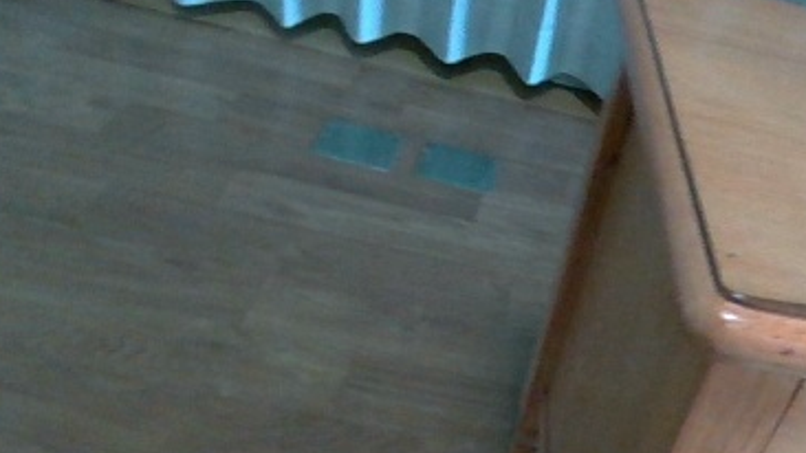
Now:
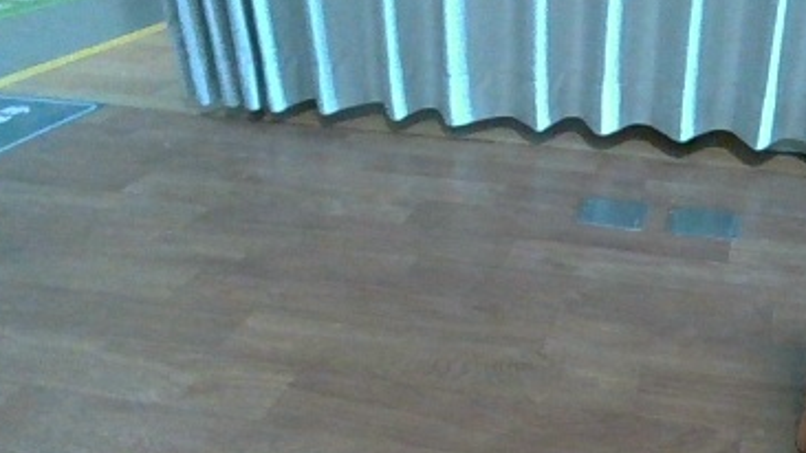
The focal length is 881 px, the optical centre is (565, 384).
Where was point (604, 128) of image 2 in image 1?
[362, 35]
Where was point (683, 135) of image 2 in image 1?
[451, 55]
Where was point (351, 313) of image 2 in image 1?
[6, 256]
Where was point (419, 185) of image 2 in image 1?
[127, 82]
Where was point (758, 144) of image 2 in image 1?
[531, 78]
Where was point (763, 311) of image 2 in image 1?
[501, 287]
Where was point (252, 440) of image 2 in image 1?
out of view
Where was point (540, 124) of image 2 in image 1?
[288, 19]
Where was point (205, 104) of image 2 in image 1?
out of view
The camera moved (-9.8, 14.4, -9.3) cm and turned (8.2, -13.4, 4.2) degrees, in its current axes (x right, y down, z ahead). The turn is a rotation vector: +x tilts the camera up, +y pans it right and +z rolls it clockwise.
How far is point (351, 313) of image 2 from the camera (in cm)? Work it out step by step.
In image 1: (6, 256)
Lens distortion: small
Corrected for the turn = (6, 256) rotated by (-8.2, 13.4, -4.2) degrees = (262, 420)
Disparity in y = 420 - 313 = 107 px
Pixels from centre = 420 - 384 = 36 px
Depth = (focal length · move down - pixels from centre · move ahead) / disparity = (881 · 14.4 - 36 · (-9.3)) / 107 = (12686.4 - (-334.8)) / 107 = 13021.2 / 107 = 121.7 cm
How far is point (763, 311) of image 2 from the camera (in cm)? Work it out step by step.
In image 1: (501, 287)
Lens distortion: small
Corrected for the turn = (501, 287) rotated by (-8.2, 13.4, -4.2) degrees = (706, 411)
Disparity in y = 411 - 311 = 100 px
Pixels from centre = 411 - 384 = 27 px
Depth = (focal length · move down - pixels from centre · move ahead) / disparity = (881 · 14.4 - 27 · (-9.3)) / 100 = (12686.4 - (-251.1)) / 100 = 12937.5 / 100 = 129.4 cm
